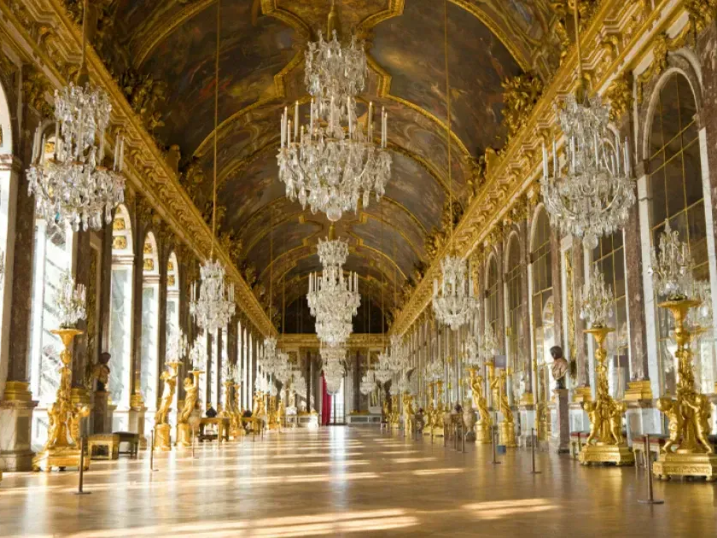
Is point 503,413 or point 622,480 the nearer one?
point 622,480

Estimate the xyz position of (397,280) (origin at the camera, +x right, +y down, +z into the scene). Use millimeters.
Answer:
(2212, 656, 46145)

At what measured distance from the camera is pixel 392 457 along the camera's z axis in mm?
14622

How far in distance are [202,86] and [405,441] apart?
445 inches

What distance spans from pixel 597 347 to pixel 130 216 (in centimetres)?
1014

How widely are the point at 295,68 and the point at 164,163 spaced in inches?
188

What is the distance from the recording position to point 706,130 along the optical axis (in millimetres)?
9806

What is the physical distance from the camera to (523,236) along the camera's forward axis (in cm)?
1896

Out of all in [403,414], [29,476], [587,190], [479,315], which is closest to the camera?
[587,190]

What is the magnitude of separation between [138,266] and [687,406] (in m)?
12.6

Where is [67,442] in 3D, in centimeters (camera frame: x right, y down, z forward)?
(-423, 253, 1183)

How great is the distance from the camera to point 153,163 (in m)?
18.3

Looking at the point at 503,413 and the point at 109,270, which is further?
the point at 503,413

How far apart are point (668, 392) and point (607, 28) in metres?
5.43

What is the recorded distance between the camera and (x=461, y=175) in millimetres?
25218

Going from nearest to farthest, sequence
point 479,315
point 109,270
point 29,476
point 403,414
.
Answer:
1. point 29,476
2. point 109,270
3. point 479,315
4. point 403,414

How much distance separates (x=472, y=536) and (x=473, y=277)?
20.7 m

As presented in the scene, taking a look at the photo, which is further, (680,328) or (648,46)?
(648,46)

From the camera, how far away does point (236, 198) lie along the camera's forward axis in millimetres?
29477

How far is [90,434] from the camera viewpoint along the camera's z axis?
47.8ft

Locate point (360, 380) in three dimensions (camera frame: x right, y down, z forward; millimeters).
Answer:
(153, 7819, 56937)

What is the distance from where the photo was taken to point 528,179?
59.3ft

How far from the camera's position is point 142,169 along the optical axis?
1824 centimetres
